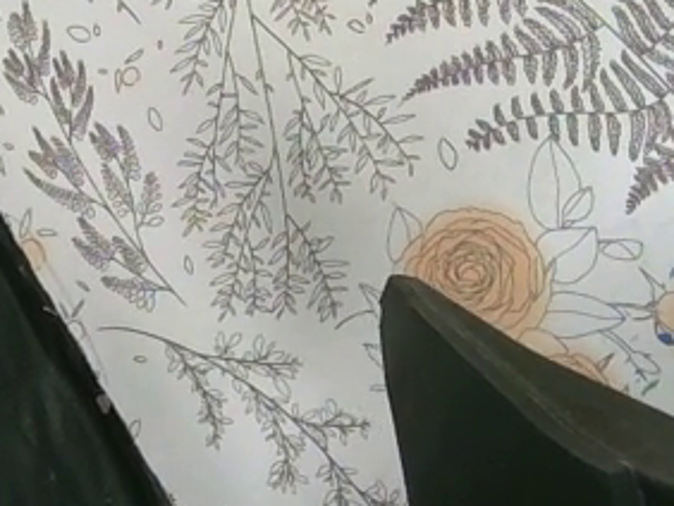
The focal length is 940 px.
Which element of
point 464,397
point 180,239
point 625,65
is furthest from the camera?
point 180,239

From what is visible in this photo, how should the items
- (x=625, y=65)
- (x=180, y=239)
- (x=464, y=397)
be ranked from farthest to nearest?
(x=180, y=239) > (x=625, y=65) > (x=464, y=397)

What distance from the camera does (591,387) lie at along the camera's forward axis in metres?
0.11

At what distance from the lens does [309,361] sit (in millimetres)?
284

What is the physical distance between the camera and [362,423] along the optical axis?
0.28 metres

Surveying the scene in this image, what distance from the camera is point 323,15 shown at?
282 millimetres

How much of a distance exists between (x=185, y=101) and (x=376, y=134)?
2.37 inches

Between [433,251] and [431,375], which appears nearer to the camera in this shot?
[431,375]

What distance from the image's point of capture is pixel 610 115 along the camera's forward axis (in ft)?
0.89

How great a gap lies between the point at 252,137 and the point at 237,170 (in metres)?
0.01

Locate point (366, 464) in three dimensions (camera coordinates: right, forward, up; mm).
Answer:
(8, 282, -61)

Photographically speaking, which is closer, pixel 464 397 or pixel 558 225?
pixel 464 397

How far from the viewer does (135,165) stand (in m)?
0.29

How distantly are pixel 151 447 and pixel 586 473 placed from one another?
0.744ft

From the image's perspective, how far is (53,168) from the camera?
296 millimetres

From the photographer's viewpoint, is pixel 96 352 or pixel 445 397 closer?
pixel 445 397

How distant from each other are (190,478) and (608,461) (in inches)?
8.80

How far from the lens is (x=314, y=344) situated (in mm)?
284

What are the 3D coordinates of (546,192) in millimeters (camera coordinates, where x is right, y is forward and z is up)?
(57, 273, 17)

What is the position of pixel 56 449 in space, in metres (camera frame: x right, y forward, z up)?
(-0.091, 0.300, -0.064)

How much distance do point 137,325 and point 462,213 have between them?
0.10 metres

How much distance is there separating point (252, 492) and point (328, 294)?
0.06 metres

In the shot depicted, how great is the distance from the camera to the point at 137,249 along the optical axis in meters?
0.29
